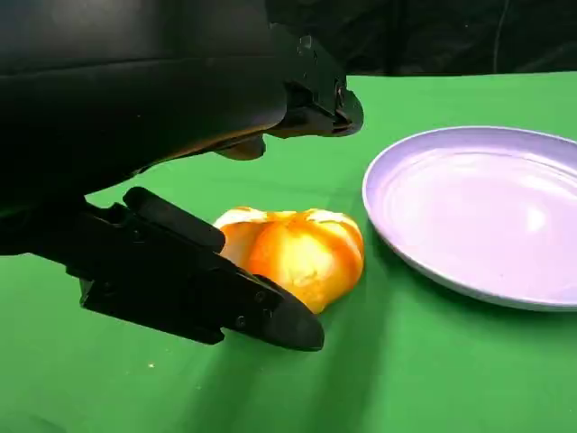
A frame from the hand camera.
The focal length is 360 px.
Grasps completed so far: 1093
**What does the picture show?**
A black gripper reaches around an orange and cream object that looks like a bread roll, next to a pale purple plate on a green surface.

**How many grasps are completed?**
1093 grasps have been completed so far.

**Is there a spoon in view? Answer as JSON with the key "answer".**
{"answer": "no"}

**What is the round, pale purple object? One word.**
Plate

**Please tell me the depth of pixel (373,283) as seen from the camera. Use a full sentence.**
The estimated depth of pixel (373,283) from the camera is 22.7 cm.

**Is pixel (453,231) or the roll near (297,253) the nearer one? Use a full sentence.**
Between pixel (453,231) and the roll near (297,253), the lens is nearest to the roll near (297,253).

